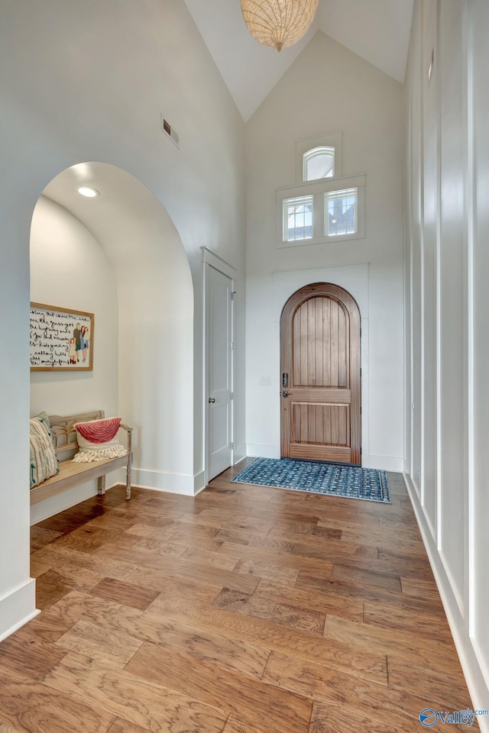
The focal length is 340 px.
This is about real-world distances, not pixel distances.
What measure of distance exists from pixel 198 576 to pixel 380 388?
3238 millimetres

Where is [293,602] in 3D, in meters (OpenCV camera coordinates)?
(0.28, 1.34, 1.96)

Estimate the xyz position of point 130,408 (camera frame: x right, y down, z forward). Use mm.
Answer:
(-1262, 460, 3805)

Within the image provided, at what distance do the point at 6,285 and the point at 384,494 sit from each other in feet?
12.0

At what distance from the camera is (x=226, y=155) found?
176 inches

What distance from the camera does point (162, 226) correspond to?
3213 mm

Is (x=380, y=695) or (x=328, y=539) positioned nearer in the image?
(x=380, y=695)

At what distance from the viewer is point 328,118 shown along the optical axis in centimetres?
476

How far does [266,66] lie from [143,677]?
248 inches

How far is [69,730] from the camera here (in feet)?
4.17

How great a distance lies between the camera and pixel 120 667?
153 cm

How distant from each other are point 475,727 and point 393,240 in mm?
4476

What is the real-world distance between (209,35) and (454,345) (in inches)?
169

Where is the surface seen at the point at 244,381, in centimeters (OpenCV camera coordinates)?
(-1, 22, 507)

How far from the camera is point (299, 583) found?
2121 mm

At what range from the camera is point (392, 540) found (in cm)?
263

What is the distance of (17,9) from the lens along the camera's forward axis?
179cm

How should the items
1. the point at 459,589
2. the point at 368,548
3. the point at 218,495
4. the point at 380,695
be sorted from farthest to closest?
the point at 218,495
the point at 368,548
the point at 459,589
the point at 380,695

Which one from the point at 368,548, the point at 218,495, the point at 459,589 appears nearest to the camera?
the point at 459,589

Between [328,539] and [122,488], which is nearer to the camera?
[328,539]

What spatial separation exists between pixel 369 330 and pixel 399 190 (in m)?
1.84

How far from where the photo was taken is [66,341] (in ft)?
10.2

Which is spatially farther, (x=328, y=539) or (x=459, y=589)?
(x=328, y=539)
